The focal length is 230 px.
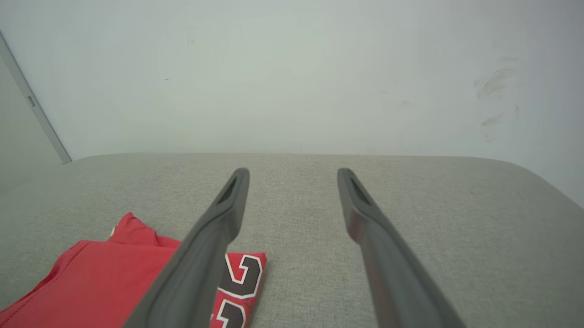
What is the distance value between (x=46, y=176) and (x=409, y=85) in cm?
88.2

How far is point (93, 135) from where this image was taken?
2.647 feet

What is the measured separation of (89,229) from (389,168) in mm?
483

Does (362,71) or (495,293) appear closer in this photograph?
(495,293)

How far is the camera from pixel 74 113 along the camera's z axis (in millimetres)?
776

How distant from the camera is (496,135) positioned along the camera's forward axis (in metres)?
0.539

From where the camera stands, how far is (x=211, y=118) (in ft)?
2.216

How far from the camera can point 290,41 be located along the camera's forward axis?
1.747ft

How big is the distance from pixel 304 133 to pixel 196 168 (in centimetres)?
31.1

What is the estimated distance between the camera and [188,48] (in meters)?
0.589

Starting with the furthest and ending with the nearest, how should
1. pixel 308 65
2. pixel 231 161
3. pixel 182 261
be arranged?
pixel 308 65, pixel 231 161, pixel 182 261

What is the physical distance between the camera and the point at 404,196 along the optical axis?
12.74 inches

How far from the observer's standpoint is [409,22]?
0.470 metres

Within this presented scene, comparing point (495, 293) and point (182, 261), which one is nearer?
point (182, 261)

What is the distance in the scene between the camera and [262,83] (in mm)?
595

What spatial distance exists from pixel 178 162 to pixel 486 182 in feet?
1.904

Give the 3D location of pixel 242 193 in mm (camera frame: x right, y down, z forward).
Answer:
(-20, 13, 93)

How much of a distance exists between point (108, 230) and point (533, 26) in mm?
855

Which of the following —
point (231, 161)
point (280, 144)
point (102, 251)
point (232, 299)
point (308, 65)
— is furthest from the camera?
point (280, 144)

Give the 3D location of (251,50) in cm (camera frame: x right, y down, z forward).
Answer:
(-9.9, -28.2, 56.0)

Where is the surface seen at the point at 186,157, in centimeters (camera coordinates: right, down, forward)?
(-24.3, -1.1, 52.1)

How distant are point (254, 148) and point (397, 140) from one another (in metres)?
0.409
